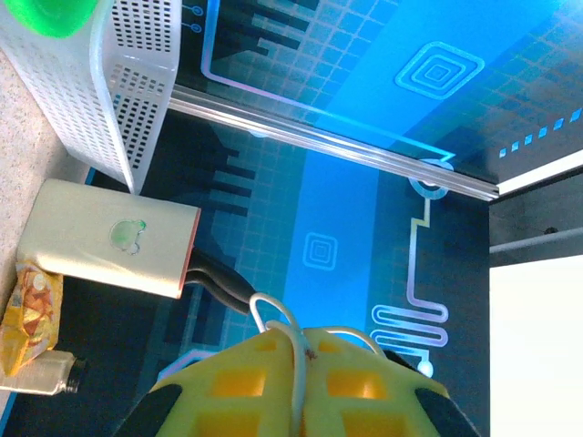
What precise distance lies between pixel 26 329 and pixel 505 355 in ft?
7.027

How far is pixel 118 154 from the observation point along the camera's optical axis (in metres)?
0.381

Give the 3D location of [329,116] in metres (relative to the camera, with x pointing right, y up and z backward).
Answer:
(0.082, 0.222, -0.772)

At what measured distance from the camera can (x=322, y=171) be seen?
0.831 m

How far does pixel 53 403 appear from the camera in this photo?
1.878ft

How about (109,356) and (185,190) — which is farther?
(185,190)

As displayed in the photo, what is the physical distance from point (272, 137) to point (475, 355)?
69.3 cm

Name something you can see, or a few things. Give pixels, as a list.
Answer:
- cable (272, 316)

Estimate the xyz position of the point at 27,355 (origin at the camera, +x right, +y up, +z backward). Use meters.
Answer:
(-0.313, -0.163, -0.417)

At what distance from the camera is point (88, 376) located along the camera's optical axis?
59.6 centimetres

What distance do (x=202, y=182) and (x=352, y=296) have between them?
0.405 metres

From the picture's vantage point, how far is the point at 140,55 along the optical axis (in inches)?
22.72

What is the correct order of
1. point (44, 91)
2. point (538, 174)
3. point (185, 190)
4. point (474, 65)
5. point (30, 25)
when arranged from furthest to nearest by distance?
1. point (538, 174)
2. point (185, 190)
3. point (474, 65)
4. point (44, 91)
5. point (30, 25)

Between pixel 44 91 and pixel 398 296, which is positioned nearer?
pixel 44 91

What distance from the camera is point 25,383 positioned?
42.0cm

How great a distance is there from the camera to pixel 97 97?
0.303 metres

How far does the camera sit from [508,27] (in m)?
0.509

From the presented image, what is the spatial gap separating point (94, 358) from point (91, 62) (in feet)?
1.759
